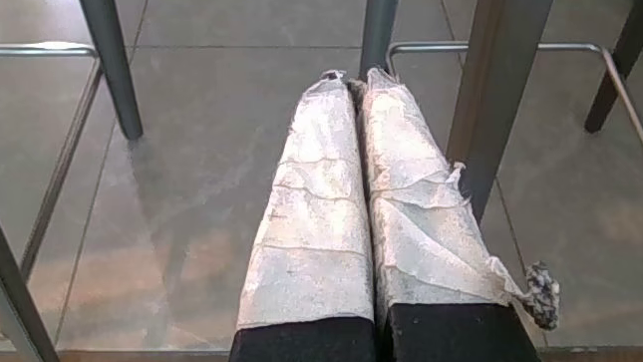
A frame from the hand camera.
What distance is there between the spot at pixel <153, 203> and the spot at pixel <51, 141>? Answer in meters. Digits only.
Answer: 0.226
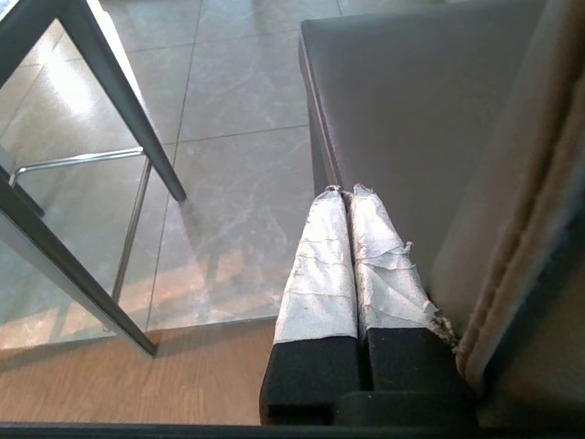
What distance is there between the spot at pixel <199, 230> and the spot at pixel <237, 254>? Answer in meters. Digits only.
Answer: 0.134
